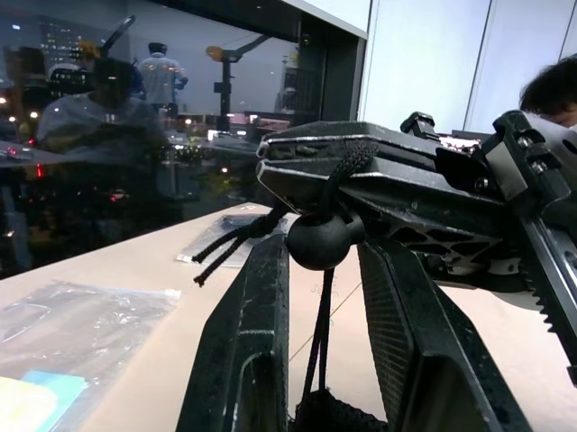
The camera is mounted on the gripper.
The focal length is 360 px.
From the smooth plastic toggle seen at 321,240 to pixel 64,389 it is 307mm.
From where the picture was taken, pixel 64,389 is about 286mm away.
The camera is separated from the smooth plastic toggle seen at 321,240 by 90mm.
